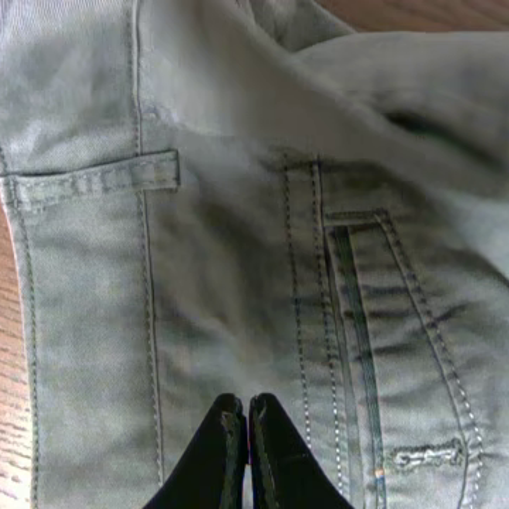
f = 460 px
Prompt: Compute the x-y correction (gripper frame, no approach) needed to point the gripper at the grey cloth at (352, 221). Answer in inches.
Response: right: 1.2 in, then up: 0.9 in

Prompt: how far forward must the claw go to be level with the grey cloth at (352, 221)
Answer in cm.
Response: around 5.4 cm

